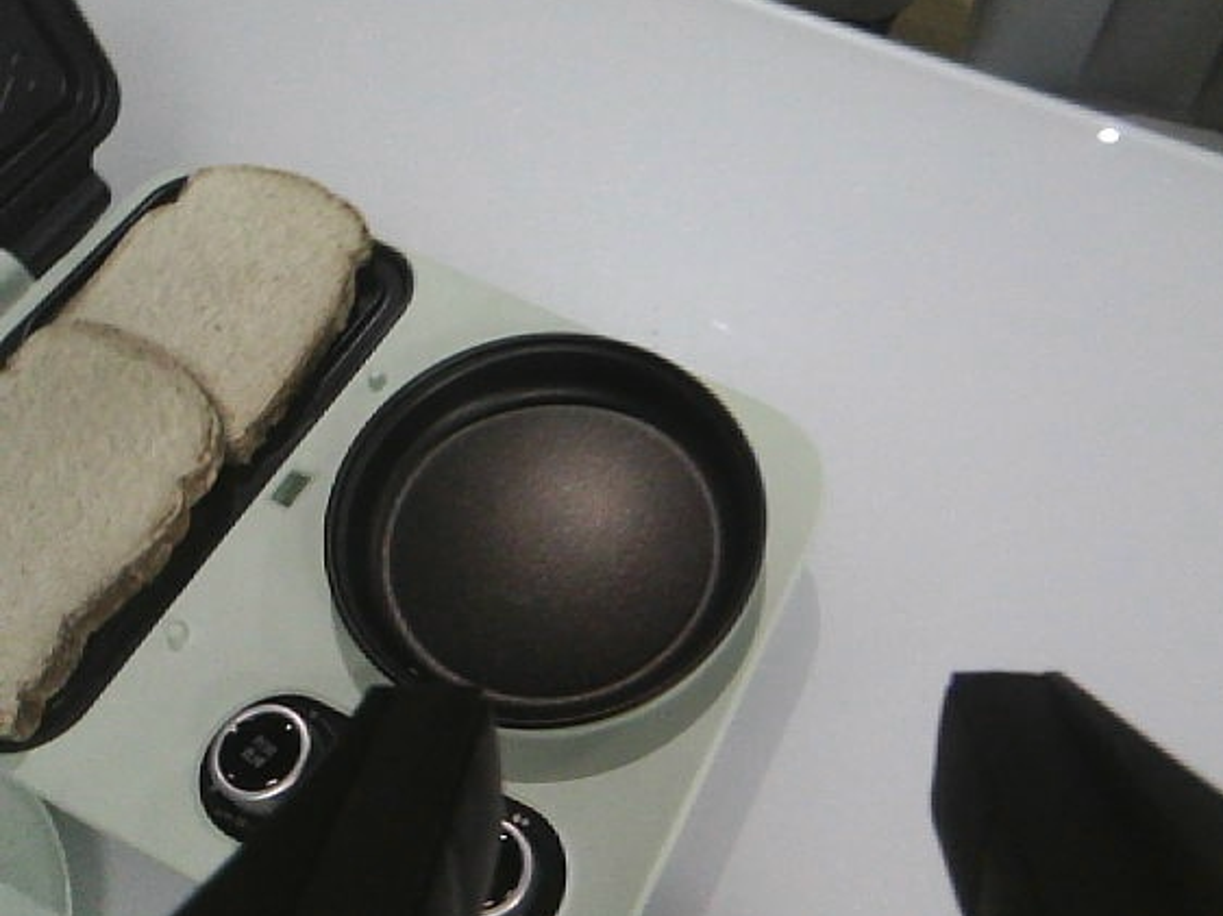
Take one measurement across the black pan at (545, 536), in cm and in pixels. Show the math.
Physical span ~ 16.2 cm
Edge pixels: (352, 446), (743, 607)
Span in the image = sqrt((743 - 352)**2 + (607 - 446)**2) = 423 px
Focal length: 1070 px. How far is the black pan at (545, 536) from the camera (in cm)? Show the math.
Depth = focal length * physical span / span in the image = 1070 * 16.2 / 423 = 41.0 cm
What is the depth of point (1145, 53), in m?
1.049
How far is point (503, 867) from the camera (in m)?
0.339
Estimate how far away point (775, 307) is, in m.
0.558
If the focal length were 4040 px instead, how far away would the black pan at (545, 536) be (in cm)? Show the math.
Depth = focal length * physical span / span in the image = 4040 * 16.2 / 423 = 154.7 cm
